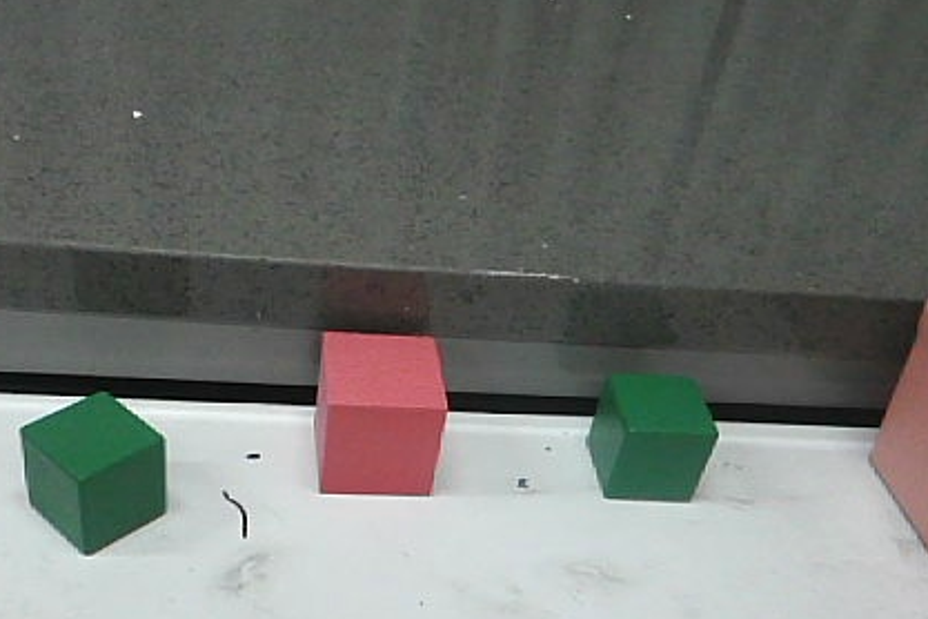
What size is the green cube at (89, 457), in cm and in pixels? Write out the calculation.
Physical span ≈ 6.5 cm
Edges: (64, 410), (130, 531)
Apparent span = √((130 − 64)² + (531 − 410)²) = 138 px
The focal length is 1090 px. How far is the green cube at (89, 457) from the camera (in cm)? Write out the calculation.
Distance from the camera = focal length × physical span ÷ apparent span = 1090 × 6.5 ÷ 138 = 51.3 cm
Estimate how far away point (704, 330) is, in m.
0.60
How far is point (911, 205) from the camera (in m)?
0.67
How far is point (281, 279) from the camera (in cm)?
55.9
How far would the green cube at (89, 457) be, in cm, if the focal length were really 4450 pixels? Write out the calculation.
Distance from the camera = focal length × physical span ÷ apparent span = 4450 × 6.5 ÷ 138 = 209.6 cm
